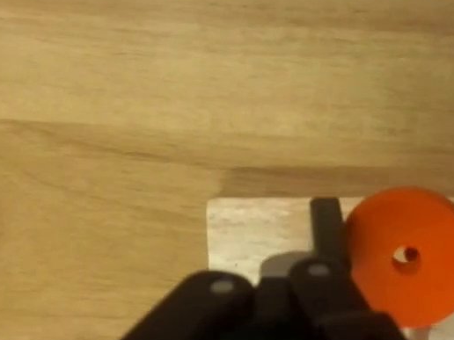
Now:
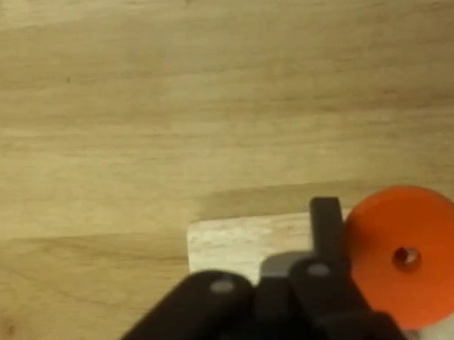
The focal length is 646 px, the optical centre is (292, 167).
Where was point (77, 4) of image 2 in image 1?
out of view
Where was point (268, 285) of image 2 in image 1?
on the gripper
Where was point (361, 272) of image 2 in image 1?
moved
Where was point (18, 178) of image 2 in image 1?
out of view
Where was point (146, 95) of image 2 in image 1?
out of view
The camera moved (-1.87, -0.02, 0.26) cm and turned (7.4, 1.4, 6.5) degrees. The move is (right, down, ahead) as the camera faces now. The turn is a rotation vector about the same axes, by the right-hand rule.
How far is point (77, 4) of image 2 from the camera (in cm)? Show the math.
Same point in image 1: out of view, so can't triangulate
Depth: about 23.0 cm
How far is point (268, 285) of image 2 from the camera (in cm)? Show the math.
Same point in image 1: it moves with the camera, so can't triangulate
Depth: about 12.8 cm
